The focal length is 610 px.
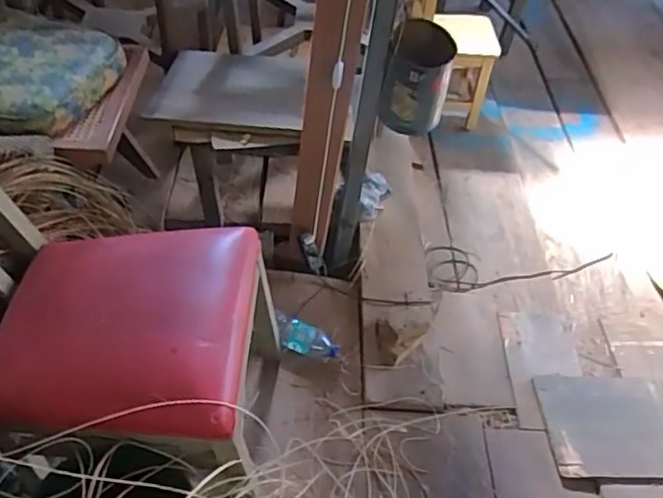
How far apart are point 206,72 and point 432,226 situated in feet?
2.69

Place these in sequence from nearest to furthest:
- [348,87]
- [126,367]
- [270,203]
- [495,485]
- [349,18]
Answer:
1. [126,367]
2. [495,485]
3. [349,18]
4. [348,87]
5. [270,203]

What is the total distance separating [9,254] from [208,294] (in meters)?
0.45

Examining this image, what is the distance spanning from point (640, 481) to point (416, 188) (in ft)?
3.62

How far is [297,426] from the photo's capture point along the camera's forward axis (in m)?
1.42

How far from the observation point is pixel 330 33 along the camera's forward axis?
1.66 m

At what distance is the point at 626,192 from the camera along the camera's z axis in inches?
86.31

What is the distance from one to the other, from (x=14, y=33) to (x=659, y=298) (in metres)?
1.95

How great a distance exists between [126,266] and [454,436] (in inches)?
34.04

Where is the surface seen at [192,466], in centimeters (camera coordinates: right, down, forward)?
(-25.6, 40.1, 106.8)

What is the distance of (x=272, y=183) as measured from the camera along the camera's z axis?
1987mm

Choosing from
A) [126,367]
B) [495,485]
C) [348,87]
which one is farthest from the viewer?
[348,87]

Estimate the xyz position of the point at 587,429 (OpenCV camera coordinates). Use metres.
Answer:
(0.634, 0.450, 1.470)

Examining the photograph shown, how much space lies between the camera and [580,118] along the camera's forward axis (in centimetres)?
256.0

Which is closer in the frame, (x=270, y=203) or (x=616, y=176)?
(x=270, y=203)

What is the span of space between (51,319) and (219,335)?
0.29 metres

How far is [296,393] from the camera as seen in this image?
4.902 ft

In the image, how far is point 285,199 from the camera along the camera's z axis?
1.93m

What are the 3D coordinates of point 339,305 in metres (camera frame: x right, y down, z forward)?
(0.021, 0.164, 1.689)

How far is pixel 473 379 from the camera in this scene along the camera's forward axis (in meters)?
1.56

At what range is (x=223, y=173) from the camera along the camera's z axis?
2081 millimetres

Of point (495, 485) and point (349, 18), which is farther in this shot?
point (349, 18)

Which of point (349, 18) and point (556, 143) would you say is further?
point (556, 143)
